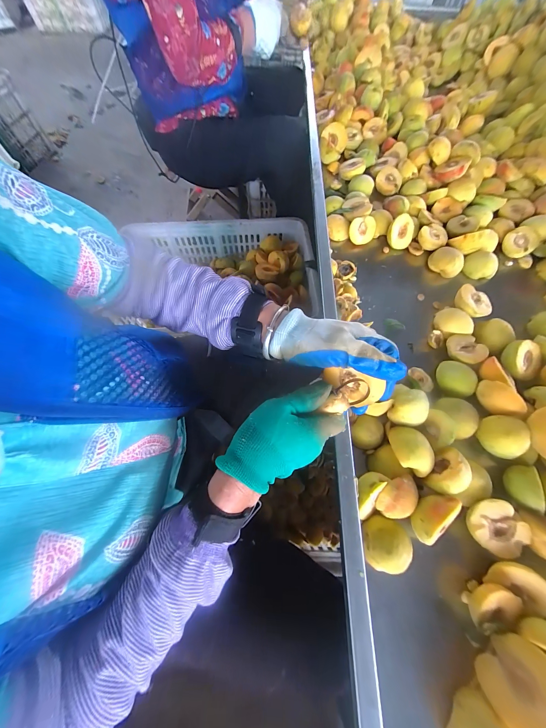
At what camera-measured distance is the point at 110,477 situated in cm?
19.7

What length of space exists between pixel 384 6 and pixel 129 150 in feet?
4.431

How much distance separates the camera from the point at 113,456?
0.200 metres

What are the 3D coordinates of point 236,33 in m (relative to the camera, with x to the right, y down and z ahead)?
(-0.094, -0.839, 0.619)

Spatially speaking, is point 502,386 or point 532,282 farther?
point 532,282

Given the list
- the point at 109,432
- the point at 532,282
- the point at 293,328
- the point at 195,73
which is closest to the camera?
the point at 109,432

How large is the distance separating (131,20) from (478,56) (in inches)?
42.19

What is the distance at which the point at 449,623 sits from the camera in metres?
0.290

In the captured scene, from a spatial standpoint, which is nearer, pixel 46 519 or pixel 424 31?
pixel 46 519

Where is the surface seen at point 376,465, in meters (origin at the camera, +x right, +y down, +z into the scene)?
(0.141, 0.139, 0.333)

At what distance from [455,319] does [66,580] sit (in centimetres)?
57.9

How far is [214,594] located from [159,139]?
3.704 ft

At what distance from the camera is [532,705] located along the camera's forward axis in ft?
0.745

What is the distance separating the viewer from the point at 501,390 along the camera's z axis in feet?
1.140

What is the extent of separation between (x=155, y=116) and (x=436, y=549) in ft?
4.178

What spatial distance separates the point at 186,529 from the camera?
20.2cm

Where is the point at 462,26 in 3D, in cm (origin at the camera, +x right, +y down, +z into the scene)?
(66.6, -118.4, 85.5)

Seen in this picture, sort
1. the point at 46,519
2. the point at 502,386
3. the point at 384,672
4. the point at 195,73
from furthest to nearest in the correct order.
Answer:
the point at 195,73, the point at 502,386, the point at 384,672, the point at 46,519

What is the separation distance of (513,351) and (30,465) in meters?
0.595

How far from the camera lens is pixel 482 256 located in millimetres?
495

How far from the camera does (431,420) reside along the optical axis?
0.348 m

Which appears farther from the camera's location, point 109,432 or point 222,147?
point 222,147

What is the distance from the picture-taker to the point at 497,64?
0.766 meters
